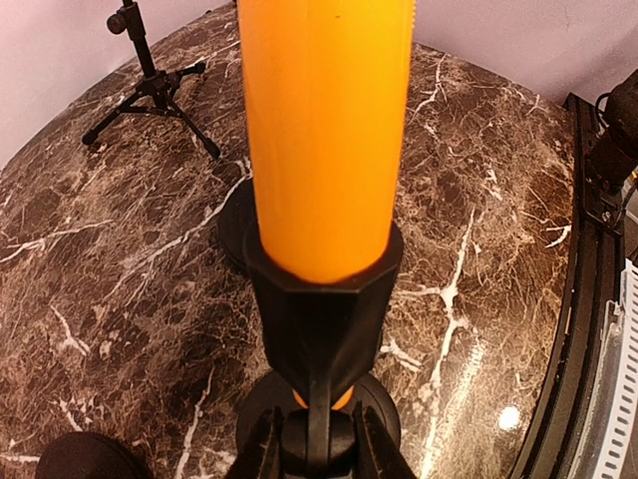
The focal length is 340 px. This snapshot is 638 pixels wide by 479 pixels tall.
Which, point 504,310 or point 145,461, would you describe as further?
point 504,310

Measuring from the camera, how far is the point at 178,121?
1.254ft

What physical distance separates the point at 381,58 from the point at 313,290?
46mm

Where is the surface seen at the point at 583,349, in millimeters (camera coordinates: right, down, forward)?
(250, 100, 232)

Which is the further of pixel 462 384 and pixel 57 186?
pixel 57 186

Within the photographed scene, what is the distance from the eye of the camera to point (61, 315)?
253mm

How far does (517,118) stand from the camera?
1.296 feet

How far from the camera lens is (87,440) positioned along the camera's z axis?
188 millimetres

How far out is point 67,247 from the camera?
0.29 m

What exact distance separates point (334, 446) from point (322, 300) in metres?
0.04

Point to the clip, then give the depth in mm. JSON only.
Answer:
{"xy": [321, 319], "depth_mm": 72}

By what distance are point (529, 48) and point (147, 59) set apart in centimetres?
58.9

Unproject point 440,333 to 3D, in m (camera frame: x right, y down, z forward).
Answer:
(0.102, 0.073, 0.249)

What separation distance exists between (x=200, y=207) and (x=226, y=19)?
462 mm

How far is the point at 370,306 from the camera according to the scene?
0.248 feet

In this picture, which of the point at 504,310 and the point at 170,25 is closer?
the point at 504,310

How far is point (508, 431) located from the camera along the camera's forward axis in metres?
0.20

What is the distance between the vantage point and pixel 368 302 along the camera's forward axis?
0.244 feet
